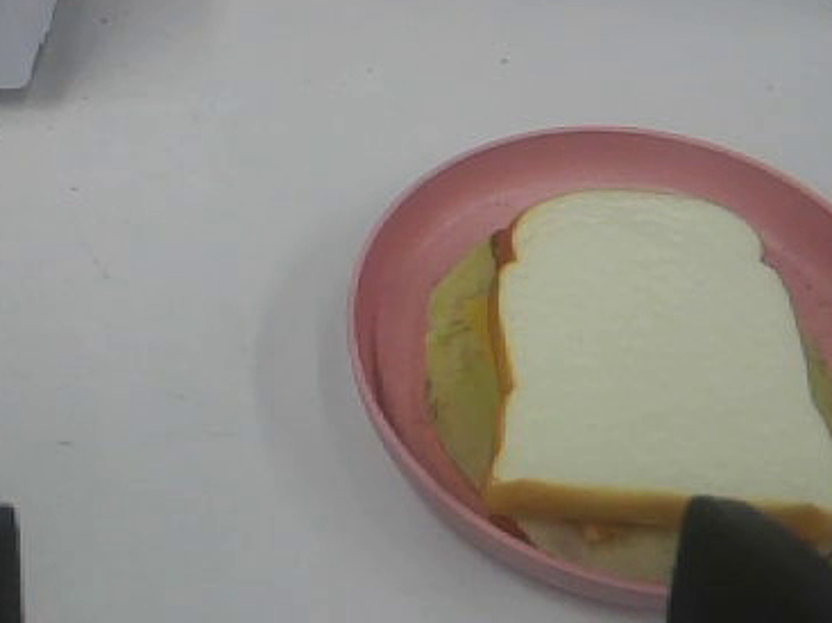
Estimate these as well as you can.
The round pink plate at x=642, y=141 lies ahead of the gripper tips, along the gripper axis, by 14.1 inches.
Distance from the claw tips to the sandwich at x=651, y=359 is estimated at 10.7 inches.
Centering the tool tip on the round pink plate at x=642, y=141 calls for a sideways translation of 5.1 inches right.
